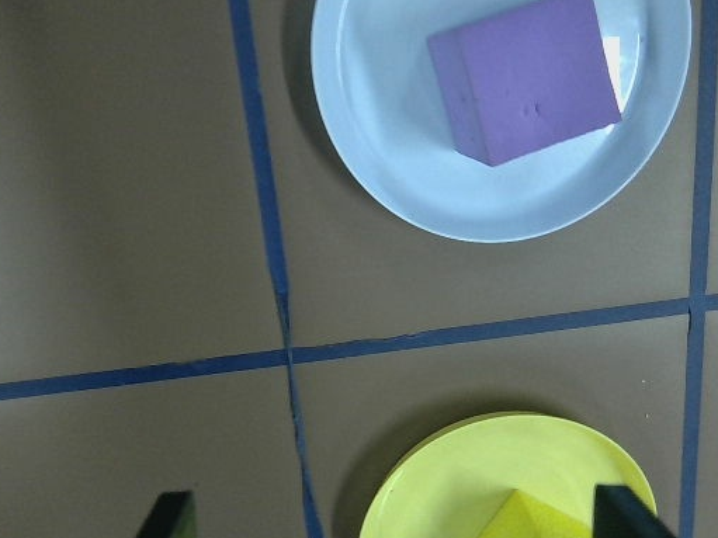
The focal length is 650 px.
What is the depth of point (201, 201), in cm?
35.2
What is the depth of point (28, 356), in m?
0.371
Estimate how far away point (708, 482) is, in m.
0.423
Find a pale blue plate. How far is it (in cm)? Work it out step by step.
Pixel: (381, 99)
Endpoints: (315, 85), (683, 85)
Size in the image = 683 - 315 = 368 px
Real size ≈ 19.1 cm
Distance = focal length × real size / size in the image = 650 × 19.1 / 368 = 33.7 cm
